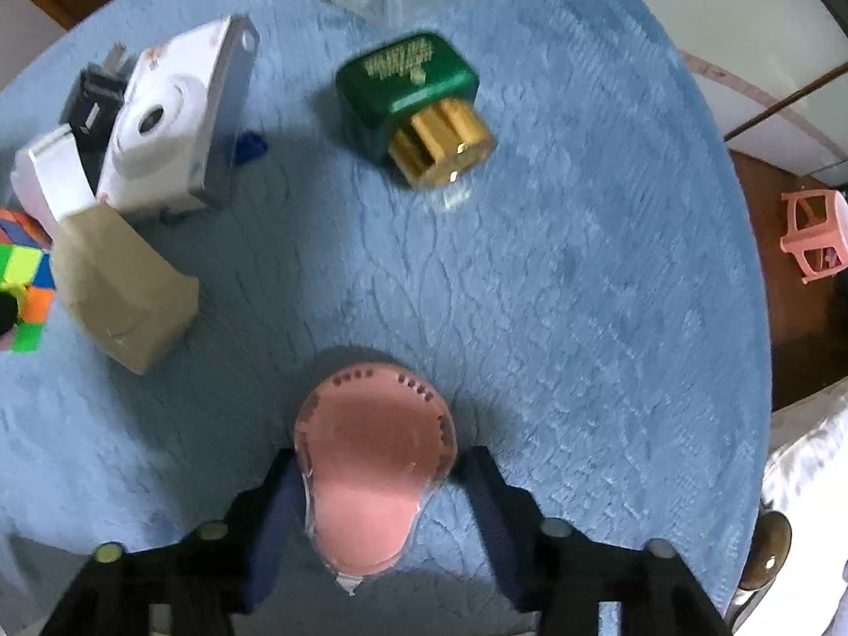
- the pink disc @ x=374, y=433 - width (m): 0.043
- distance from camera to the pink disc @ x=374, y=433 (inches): 4.0
